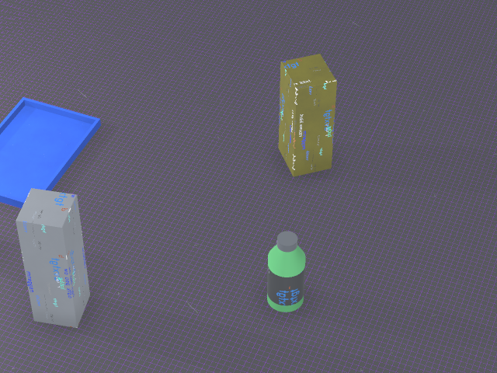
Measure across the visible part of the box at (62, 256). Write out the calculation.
Physical span: about 9.4 cm
Endpoints: (23, 262), (84, 254)
Span in the image = sqrt((84 - 23)^2 + (262 - 254)^2) = 62 px
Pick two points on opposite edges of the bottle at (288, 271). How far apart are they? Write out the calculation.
Physical span: about 5.4 cm
Endpoints: (268, 270), (304, 272)
Span in the image = sqrt((304 - 268)^2 + (272 - 270)^2) = 36 px
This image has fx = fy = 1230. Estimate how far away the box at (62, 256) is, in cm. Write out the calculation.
Depth = focal length * physical span / span in the image = 1230 * 9.4 / 62 = 186.5 cm
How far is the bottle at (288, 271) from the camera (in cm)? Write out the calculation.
Depth = focal length * physical span / span in the image = 1230 * 5.4 / 36 = 184.5 cm
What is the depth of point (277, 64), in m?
2.294
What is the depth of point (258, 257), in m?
1.938
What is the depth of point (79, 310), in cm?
183.2
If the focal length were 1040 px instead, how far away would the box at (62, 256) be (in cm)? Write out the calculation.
Depth = focal length * physical span / span in the image = 1040 * 9.4 / 62 = 157.7 cm
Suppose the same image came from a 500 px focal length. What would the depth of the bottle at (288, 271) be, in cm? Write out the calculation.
Depth = focal length * physical span / span in the image = 500 * 5.4 / 36 = 75.0 cm
